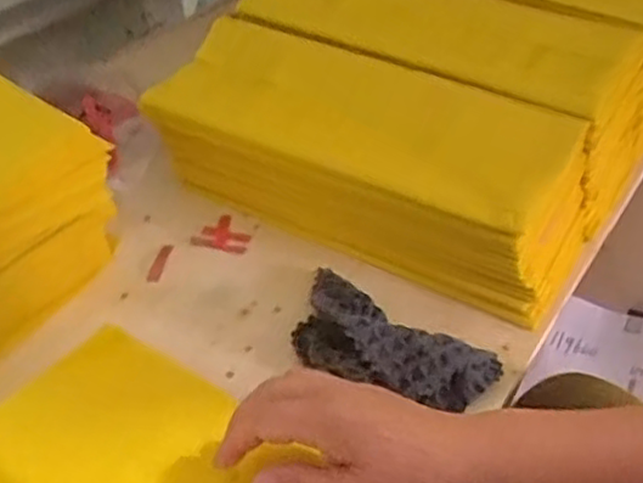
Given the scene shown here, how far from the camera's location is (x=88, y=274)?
661 mm

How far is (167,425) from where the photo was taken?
45.5cm

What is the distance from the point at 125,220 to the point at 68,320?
10.9 cm

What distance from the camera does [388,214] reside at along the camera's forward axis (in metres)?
0.612

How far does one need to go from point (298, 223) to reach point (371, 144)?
12.4 centimetres

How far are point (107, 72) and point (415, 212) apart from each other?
0.477 metres

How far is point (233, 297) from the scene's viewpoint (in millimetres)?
649

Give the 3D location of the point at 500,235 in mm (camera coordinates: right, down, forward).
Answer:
(133, -4, 561)

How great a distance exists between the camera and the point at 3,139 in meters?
0.561

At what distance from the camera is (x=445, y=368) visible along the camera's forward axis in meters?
0.544

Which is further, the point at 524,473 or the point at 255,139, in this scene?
the point at 255,139

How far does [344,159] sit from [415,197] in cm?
6.8

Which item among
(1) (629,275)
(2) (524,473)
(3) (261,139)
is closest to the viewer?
(2) (524,473)

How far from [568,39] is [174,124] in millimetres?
360

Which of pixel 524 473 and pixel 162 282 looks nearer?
pixel 524 473

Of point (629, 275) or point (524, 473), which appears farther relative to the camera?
point (629, 275)

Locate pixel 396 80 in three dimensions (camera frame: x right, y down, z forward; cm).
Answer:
(6.5, -13.6, 64.8)

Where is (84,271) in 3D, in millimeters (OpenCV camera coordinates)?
(-200, 26, 657)

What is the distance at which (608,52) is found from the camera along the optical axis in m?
0.682

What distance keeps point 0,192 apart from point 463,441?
0.367m

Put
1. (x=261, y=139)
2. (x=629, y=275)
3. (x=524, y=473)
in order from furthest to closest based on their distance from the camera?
(x=629, y=275)
(x=261, y=139)
(x=524, y=473)

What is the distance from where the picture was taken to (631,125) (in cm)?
76.0

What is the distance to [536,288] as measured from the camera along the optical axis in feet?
1.962
